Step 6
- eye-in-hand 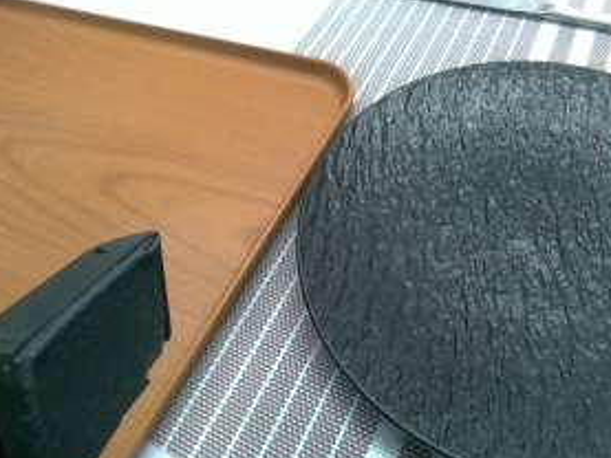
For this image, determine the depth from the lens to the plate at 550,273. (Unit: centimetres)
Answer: ~20 cm.
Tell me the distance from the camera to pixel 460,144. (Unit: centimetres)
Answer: ~24 cm.
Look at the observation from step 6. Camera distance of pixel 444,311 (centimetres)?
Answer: ~20 cm.
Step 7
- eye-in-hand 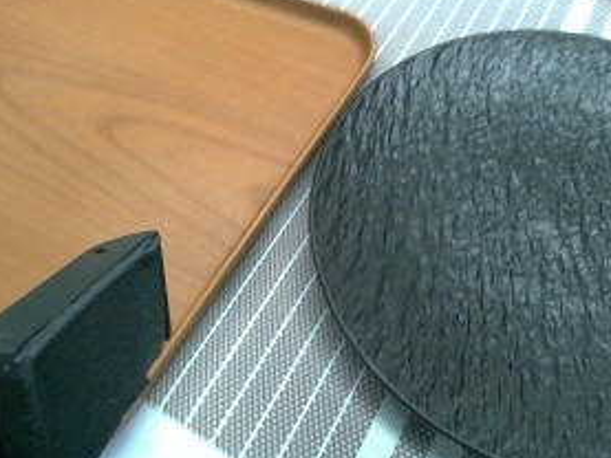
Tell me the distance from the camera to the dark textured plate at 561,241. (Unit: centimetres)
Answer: ~20 cm.
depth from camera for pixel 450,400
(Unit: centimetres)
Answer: ~16 cm.
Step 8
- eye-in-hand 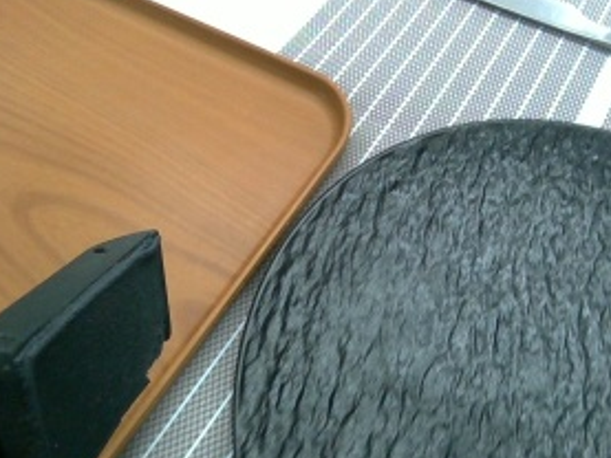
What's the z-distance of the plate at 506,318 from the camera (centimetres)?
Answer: ~17 cm.
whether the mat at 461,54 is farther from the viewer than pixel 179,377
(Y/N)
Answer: Y.
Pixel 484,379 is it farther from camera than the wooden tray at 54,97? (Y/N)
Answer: N.
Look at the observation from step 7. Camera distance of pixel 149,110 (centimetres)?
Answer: ~27 cm.
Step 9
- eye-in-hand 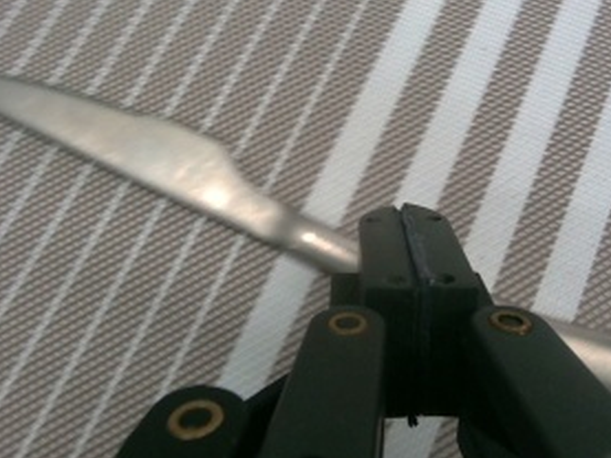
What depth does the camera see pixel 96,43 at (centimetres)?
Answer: ~16 cm.
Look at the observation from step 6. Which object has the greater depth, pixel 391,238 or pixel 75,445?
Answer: Pixel 391,238.
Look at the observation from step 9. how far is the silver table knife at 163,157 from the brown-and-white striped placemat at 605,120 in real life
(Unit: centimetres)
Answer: ~13 cm.
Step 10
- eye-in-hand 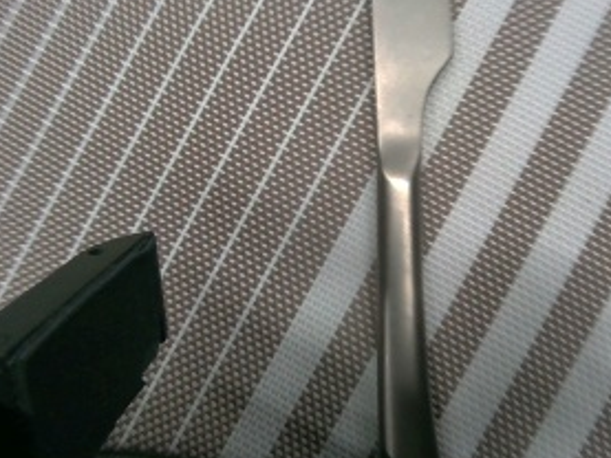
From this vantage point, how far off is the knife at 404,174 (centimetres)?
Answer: ~12 cm.
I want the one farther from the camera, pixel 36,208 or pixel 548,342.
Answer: Pixel 36,208.
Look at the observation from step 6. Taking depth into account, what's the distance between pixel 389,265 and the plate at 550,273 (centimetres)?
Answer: ~7 cm.
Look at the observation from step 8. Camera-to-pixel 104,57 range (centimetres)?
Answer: ~27 cm.
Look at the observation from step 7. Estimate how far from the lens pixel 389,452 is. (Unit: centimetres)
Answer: ~17 cm.
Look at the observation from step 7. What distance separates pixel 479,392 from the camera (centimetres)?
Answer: ~17 cm.
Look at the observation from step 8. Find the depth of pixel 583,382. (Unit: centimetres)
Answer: ~16 cm.
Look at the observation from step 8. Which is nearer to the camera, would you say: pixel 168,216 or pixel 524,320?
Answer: Pixel 524,320.
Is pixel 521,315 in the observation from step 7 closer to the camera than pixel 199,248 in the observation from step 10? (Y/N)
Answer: N.
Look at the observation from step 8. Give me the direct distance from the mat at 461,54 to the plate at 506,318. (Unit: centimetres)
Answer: ~14 cm.
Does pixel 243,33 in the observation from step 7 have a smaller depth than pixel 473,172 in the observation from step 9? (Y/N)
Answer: N.
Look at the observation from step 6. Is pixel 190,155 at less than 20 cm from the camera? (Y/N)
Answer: N.
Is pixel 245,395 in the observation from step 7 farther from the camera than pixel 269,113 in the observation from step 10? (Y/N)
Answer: Y.
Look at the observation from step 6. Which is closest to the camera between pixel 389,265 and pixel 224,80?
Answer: Pixel 389,265.
